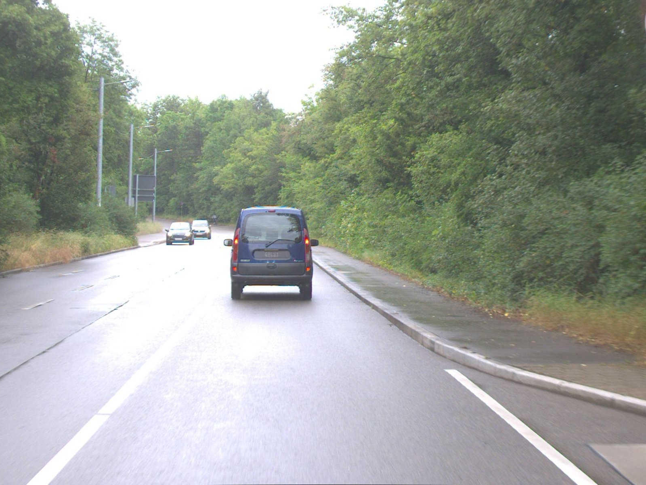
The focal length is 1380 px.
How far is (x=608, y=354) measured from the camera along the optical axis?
49.0 ft

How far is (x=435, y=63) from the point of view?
2927cm

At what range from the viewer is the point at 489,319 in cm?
1994

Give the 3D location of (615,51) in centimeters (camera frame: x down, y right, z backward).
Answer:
(-293, 452, -2139)

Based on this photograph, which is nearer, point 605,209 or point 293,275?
point 605,209

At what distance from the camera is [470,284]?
2894cm

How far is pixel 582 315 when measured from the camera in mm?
17001

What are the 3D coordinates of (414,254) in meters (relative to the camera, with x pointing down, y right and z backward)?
(0.35, 2.73, -41.27)

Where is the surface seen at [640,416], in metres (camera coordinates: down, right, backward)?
(1.38, 2.54, -11.06)

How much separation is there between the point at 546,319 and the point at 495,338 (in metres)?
2.77

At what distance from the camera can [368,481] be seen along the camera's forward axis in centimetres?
825

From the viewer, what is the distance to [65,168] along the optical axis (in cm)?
5578

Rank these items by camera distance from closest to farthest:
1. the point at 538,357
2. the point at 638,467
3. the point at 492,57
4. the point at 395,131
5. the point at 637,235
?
the point at 638,467 → the point at 538,357 → the point at 637,235 → the point at 492,57 → the point at 395,131

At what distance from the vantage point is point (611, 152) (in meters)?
19.6

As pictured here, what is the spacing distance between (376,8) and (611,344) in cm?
3220

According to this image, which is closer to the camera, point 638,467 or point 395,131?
point 638,467

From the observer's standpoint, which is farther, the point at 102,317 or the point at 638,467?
the point at 102,317

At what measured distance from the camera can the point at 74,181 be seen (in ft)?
182

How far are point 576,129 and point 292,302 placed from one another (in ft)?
25.9

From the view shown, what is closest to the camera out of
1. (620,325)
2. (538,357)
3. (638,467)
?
(638,467)

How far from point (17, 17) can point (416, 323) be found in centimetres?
1830

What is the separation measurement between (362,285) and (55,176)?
23920mm

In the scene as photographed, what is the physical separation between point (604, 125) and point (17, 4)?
1842 centimetres
